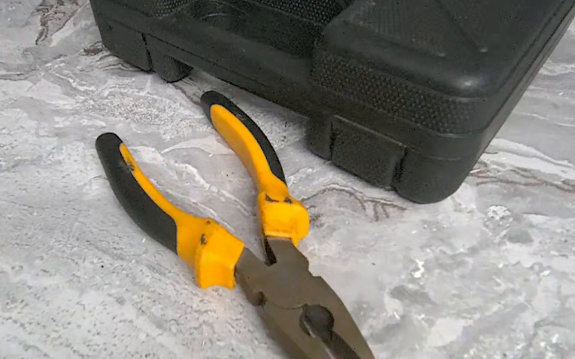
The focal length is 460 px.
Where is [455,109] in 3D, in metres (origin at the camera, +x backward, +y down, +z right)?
(-0.182, -0.023, 0.059)

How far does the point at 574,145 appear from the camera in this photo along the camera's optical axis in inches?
9.98

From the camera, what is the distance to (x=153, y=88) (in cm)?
28.2

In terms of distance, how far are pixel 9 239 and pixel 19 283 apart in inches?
1.06

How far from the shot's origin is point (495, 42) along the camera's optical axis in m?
0.190

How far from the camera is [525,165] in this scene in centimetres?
24.2

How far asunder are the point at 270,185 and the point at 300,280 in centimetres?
4.7

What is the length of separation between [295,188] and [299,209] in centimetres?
3.7

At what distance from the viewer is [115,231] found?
204 millimetres

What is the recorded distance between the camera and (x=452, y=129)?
186mm

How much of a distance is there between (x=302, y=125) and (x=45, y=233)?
14.2cm

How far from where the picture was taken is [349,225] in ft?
0.694

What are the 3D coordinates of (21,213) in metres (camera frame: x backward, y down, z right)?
(-0.210, 0.015, -0.131)

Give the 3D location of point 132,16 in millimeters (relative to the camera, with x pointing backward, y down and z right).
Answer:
(-257, -85, -88)

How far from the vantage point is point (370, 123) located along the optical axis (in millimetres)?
202

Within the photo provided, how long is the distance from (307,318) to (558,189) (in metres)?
0.138

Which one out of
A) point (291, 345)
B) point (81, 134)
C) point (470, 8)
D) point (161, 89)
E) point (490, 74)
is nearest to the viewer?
point (291, 345)

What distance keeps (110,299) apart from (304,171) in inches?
4.31

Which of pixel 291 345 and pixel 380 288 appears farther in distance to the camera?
pixel 380 288

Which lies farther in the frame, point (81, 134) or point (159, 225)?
point (81, 134)

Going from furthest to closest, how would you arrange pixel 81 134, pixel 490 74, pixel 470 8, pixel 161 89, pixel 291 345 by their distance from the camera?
pixel 161 89 → pixel 81 134 → pixel 470 8 → pixel 490 74 → pixel 291 345

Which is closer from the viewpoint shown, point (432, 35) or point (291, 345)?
point (291, 345)

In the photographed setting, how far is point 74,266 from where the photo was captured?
189mm
